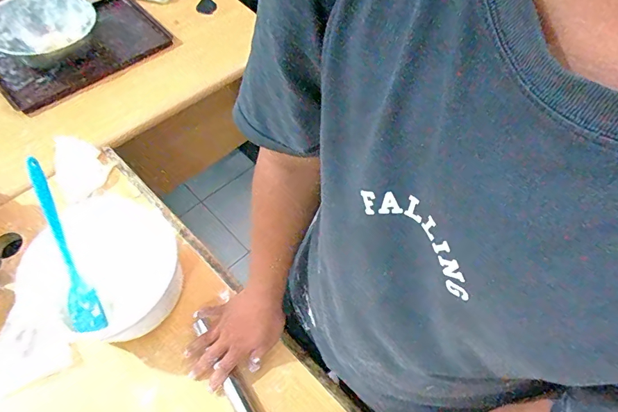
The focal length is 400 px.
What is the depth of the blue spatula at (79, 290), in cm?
59.9
